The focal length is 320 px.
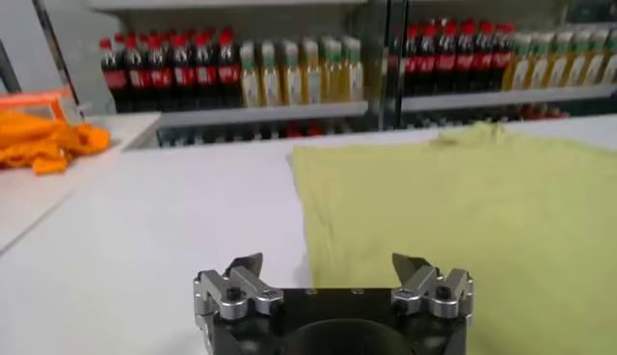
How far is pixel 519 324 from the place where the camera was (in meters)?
0.22

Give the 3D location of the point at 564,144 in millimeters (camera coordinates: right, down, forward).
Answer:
(375, -56, 461)

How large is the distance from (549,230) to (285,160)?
311 millimetres

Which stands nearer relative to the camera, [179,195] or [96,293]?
[96,293]

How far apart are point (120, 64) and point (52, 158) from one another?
0.52 metres

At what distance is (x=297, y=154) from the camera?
18.04 inches

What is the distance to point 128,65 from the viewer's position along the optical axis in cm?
88.3

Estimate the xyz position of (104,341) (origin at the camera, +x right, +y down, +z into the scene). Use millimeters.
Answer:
(-146, 113, 225)

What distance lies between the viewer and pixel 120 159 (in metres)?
0.47

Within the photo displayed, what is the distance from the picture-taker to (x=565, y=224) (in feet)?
1.02

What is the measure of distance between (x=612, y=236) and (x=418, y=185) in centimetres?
18.2

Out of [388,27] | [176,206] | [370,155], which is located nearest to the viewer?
[176,206]

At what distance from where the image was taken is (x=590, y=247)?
28.6cm

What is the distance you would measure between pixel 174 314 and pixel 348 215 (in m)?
0.19

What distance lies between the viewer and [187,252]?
30.0cm

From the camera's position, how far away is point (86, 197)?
38.5cm

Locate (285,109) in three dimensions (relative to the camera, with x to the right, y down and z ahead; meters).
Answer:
(-0.072, -0.230, 1.003)

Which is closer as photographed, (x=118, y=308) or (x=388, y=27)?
(x=118, y=308)

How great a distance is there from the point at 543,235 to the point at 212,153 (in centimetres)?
41.5

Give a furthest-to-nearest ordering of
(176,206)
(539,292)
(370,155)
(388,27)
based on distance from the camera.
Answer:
(388,27), (370,155), (176,206), (539,292)

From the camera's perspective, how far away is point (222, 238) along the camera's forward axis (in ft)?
1.03

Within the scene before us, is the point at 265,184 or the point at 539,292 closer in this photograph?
the point at 539,292

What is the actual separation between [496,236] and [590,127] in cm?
37.3
